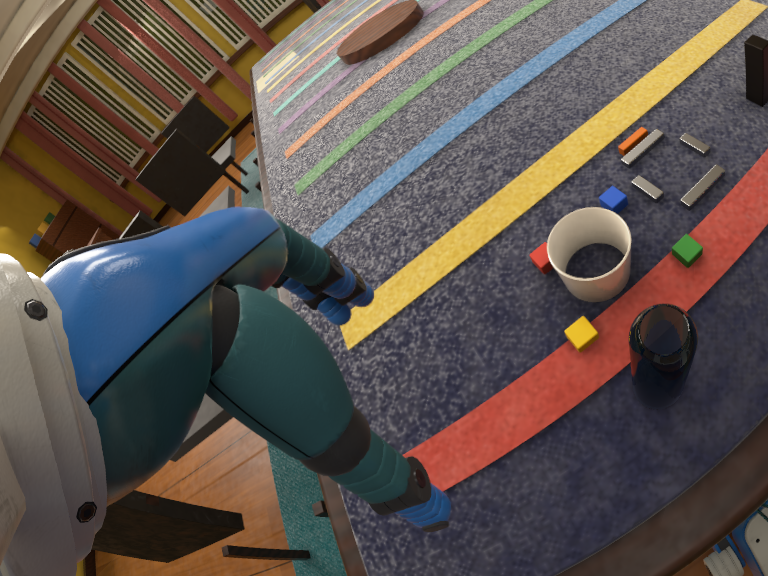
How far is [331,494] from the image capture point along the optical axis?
0.523m

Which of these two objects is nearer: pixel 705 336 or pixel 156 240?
pixel 156 240

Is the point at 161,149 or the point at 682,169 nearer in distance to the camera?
the point at 682,169

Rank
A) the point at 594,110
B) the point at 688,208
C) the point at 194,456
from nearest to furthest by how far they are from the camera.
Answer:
the point at 688,208 → the point at 594,110 → the point at 194,456

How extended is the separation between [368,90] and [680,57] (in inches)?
35.53

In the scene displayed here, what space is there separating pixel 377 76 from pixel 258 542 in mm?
1907

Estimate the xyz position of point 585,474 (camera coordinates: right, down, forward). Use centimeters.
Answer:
(21.0, 19.4, 34.4)

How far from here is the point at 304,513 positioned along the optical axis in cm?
137.1

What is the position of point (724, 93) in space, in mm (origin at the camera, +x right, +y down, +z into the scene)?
(558, -319, 420)

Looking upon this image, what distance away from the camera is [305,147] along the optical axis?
3.876 feet

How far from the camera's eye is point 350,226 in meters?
0.805

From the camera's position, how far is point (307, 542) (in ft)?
4.235

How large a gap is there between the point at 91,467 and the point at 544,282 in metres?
0.513

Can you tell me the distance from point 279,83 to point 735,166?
2.158 m

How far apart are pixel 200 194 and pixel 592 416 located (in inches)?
111.59

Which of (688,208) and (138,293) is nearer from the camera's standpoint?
(138,293)

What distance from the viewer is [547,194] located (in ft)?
1.802

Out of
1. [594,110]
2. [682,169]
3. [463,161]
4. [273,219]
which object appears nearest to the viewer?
[273,219]

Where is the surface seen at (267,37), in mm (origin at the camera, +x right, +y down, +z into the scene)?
(-1474, -3169, 4158)

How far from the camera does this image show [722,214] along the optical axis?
1.190 feet

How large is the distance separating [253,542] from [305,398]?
6.057ft

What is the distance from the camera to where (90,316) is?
0.051 m

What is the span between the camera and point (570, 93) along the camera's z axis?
0.626 metres
